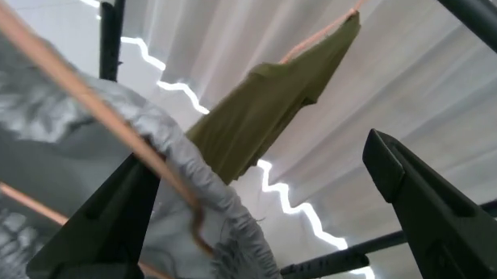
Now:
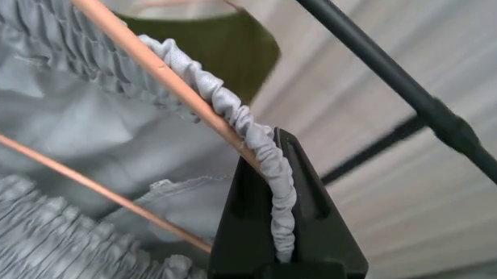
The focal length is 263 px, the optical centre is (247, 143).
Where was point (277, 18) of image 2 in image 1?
[368, 28]
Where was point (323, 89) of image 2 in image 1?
[413, 108]
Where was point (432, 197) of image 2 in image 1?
out of view
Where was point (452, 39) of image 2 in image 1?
out of view
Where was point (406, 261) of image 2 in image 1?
out of view
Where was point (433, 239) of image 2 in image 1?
out of view
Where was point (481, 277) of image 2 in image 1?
out of view
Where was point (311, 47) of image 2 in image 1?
[406, 61]
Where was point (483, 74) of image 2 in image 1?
out of view
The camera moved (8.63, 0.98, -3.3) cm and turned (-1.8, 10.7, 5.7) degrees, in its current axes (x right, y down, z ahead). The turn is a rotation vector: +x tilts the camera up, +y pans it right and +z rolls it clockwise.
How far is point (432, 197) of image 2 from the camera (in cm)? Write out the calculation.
Same point in image 1: out of view, so can't triangulate
Estimated depth ≈ 110.7 cm
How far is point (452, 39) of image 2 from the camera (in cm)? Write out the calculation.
Same point in image 1: out of view, so can't triangulate
Estimated depth ≈ 75.0 cm
